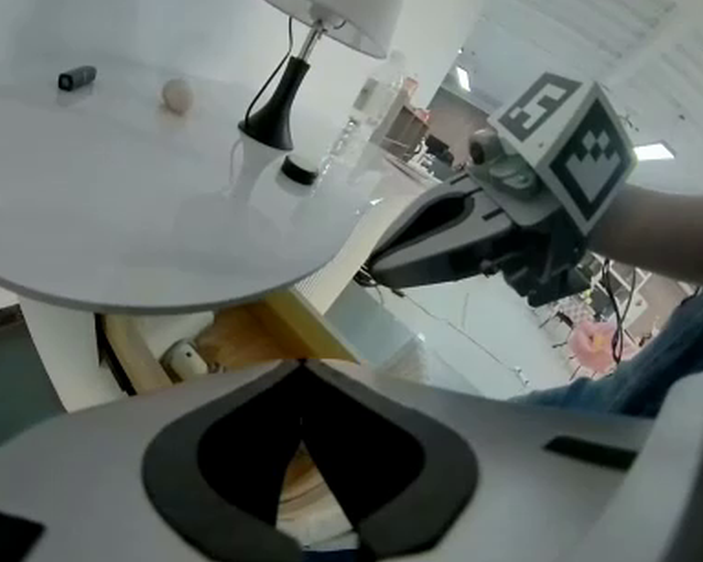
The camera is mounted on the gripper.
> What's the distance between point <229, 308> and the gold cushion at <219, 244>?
This photo doesn't show any gold cushion.
> How long would a straight line from point <469, 57> to the open wooden drawer at <246, 335> be?
496.1 cm
> Is point <94, 277> farther from the camera than point <334, 251>? (yes/no)
no
